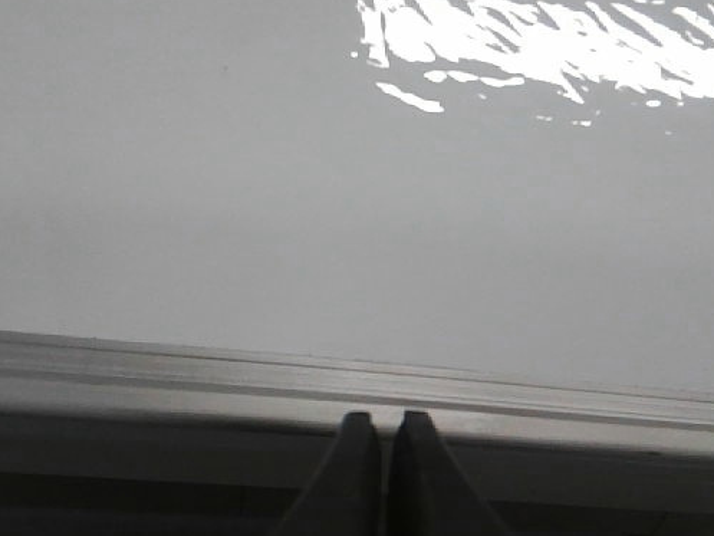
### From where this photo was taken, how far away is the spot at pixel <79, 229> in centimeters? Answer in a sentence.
The distance from the camera to the spot at pixel <79, 229> comes out to 18.2 cm.

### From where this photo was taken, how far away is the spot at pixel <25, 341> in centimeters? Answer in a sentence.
The distance from the camera to the spot at pixel <25, 341> comes out to 17.6 cm.

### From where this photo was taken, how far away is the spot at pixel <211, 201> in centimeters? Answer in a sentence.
The distance from the camera to the spot at pixel <211, 201> comes out to 18.7 cm.

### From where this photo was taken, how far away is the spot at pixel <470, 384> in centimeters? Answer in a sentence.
The distance from the camera to the spot at pixel <470, 384> comes out to 18.8 cm.

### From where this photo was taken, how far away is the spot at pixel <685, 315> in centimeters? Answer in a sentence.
The distance from the camera to the spot at pixel <685, 315> comes out to 19.7 cm.

